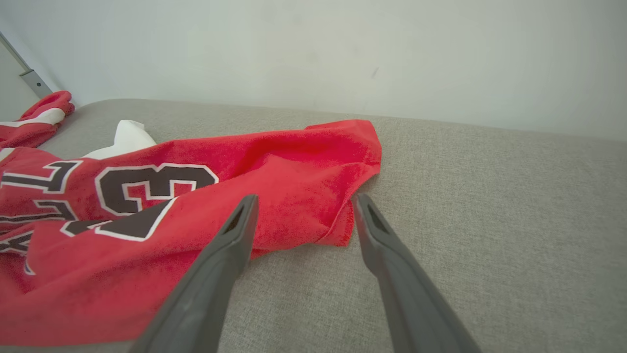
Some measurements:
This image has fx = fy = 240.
Out of pixel (443,76) and pixel (213,210), which one is the farther away?
Answer: Pixel (443,76)
Figure out whether pixel (452,236) or pixel (218,124) is nearer the camera.
Answer: Pixel (452,236)
Checking: how far is pixel (497,160) from my camera right now? (in centimetres)
Answer: 21 centimetres
